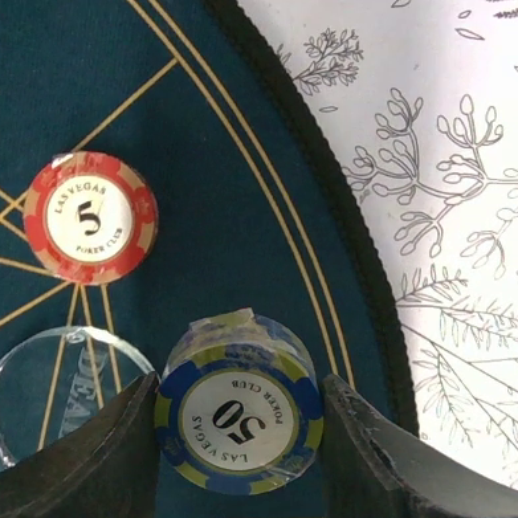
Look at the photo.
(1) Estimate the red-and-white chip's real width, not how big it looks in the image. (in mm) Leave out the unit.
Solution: 41
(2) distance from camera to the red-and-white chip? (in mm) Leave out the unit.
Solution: 174
